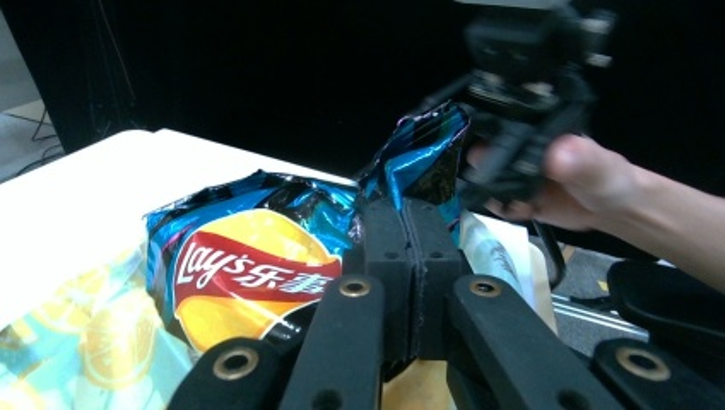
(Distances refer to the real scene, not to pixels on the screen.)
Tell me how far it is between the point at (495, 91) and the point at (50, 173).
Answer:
approximately 48.6 cm
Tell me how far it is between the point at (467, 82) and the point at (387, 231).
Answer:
approximately 16.7 cm
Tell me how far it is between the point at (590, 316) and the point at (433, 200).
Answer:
approximately 147.7 cm
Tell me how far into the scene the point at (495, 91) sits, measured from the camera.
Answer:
approximately 21.6 cm
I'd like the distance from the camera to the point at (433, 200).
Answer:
approximately 13.4 cm
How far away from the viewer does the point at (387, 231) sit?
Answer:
approximately 9.5 cm
